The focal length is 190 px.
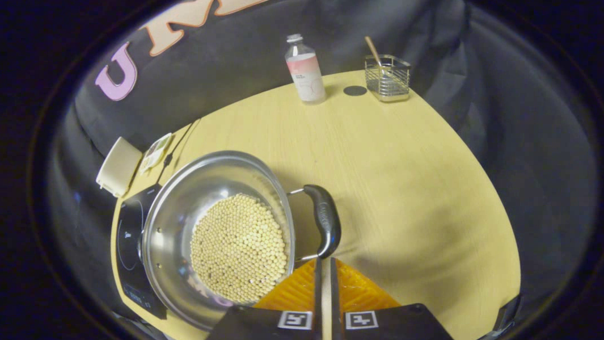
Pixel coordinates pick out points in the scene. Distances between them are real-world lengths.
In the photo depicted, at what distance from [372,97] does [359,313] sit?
0.417 m

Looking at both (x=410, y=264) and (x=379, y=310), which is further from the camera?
(x=410, y=264)

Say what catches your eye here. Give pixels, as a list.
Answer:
- cooktop (131, 245)

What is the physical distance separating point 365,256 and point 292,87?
0.495 metres

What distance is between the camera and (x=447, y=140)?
0.239 metres

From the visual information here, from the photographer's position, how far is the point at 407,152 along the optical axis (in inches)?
9.72

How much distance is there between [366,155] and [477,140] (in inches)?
26.12

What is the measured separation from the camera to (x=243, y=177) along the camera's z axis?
10.03 inches

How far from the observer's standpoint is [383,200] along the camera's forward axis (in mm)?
214

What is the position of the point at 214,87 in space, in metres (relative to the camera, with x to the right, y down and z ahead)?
(-0.273, -0.287, 0.458)

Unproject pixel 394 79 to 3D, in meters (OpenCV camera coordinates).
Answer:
(0.173, -0.212, 0.288)

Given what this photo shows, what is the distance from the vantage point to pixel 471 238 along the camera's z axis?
0.458 ft

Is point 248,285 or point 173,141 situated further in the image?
point 173,141

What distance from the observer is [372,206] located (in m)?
0.213

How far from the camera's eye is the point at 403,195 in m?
0.209

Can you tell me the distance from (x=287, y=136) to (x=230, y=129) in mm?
179

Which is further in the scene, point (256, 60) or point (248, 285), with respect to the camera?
point (256, 60)

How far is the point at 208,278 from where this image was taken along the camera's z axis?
0.205 metres
